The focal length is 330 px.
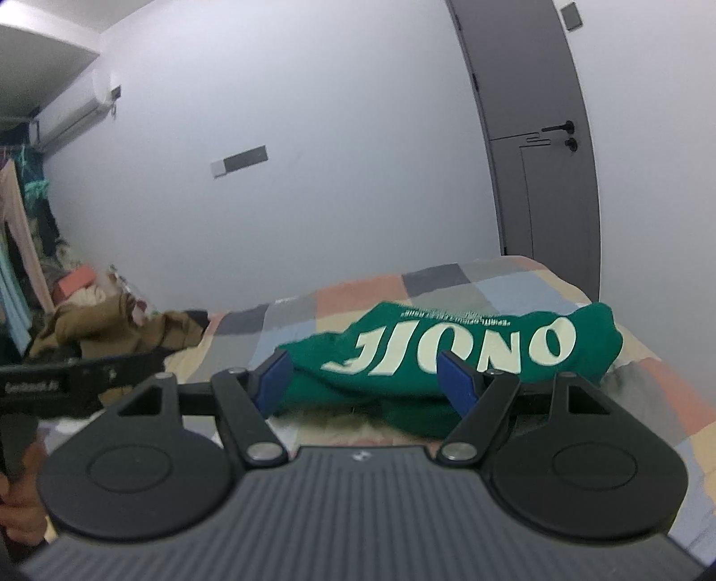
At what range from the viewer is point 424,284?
879 millimetres

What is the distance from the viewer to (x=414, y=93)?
5.693 ft

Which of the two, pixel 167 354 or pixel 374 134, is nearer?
pixel 167 354

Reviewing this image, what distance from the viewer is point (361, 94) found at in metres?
1.721

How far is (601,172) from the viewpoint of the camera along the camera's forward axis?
36.63 inches

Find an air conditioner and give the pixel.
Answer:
(72,112)

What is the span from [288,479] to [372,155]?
1.944 m

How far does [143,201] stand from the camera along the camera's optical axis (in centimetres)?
178.7

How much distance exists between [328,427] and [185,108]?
205.0cm

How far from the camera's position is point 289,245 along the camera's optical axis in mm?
1952

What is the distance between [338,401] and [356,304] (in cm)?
43.8

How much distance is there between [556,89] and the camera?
39.28 inches

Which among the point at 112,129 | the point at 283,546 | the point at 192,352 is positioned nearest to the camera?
the point at 283,546

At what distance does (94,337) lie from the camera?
69.0cm

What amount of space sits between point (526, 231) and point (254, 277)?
162.3cm

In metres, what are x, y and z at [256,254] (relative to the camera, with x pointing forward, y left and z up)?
(1.955, 0.648, 0.163)

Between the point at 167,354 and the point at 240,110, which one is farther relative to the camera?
the point at 240,110

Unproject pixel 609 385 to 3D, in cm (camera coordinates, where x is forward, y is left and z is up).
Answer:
(35.0, -34.4, -14.6)
